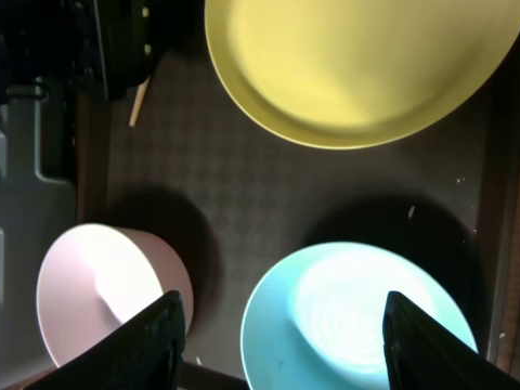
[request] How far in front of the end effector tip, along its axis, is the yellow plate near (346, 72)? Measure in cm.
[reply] 15.6 cm
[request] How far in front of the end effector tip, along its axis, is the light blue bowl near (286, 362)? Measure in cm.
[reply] 8.1 cm
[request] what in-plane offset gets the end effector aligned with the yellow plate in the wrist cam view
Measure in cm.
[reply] right: 4.0 cm, up: 5.0 cm
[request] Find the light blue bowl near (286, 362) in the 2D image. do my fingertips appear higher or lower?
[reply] higher
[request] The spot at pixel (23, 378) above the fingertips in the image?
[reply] no
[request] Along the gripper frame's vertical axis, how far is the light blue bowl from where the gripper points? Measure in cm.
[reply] down: 11.3 cm
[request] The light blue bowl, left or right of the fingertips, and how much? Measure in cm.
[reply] right: 0.4 cm
